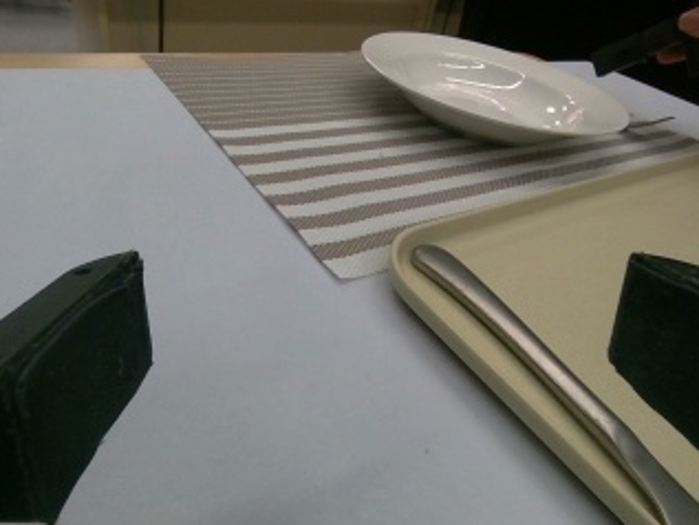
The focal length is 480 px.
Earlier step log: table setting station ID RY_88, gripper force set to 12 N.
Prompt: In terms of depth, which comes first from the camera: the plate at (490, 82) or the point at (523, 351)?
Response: point at (523, 351)

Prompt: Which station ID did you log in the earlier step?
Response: The station ID logged was RY_88.

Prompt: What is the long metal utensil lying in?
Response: The metal utensil is lying in the beige tray.

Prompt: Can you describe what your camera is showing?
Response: A white dish is over a striped placemat on a pale table, with a metal utensil in a beige tray nearby and dark gripper fingers at both sides.

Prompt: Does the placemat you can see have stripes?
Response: Yes, it does.

